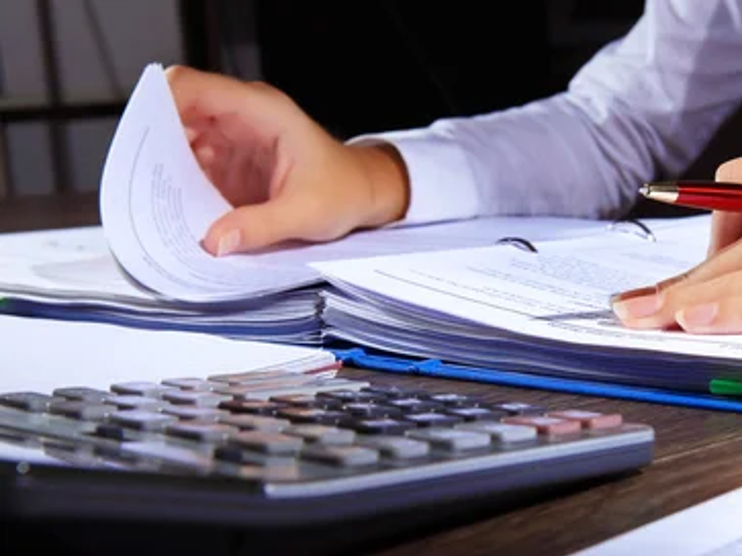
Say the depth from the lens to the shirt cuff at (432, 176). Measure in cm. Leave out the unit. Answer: 94.9
